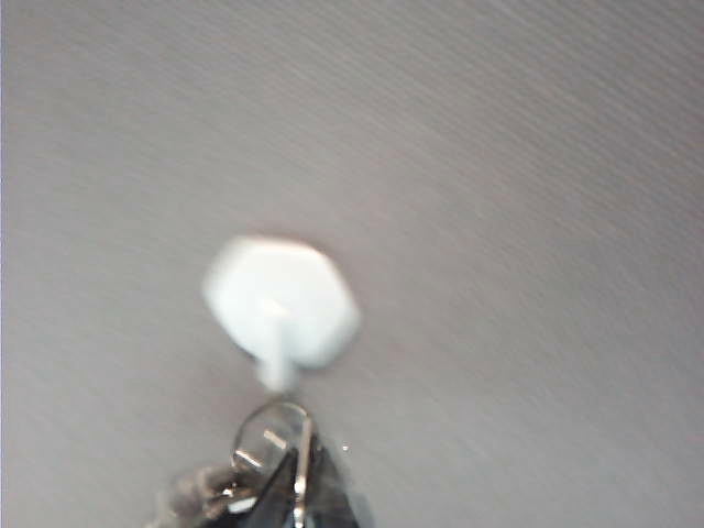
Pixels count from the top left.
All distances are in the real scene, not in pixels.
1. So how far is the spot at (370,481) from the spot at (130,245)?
That's roughly 3.0in.
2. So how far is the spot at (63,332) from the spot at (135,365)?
That's roughly 0.8in.
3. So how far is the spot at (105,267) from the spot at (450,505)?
That's roughly 4.0in.
